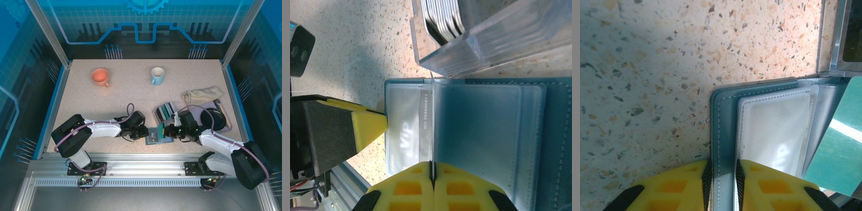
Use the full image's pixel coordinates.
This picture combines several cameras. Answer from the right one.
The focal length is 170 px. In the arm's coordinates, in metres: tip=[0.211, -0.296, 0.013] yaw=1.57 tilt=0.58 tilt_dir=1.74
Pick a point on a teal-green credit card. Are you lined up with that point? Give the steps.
Teal-green credit card: at (838, 151)
Going straight down, the gripper lands at: (723, 168)
Offset right in the image ≈ 0.079 m
Offset up in the image ≈ -0.007 m (measured parallel to the ground, though from here the point appears above the landing spot)
Image right, in the arm's axes = (cos(yaw), sin(yaw)) = (cos(1.57), sin(1.57)) = (0.001, 1.000)
Image up, in the arm's axes = (-sin(yaw), cos(yaw)) = (-1.000, 0.001)
Move = offset right * image right + offset up * image up = 0.079 * (0.001, 1.000) + (-0.007) * (-1.000, 0.001) = (0.007, 0.079) m
Goal = tip + move = (0.211, -0.296) + (0.007, 0.079) = (0.218, -0.217) m
Length of the move = sqrt(0.007^2 + 0.079^2) = 0.079 m
Lined up (within 0.02 m)? 0.079 >= 0.02, so no
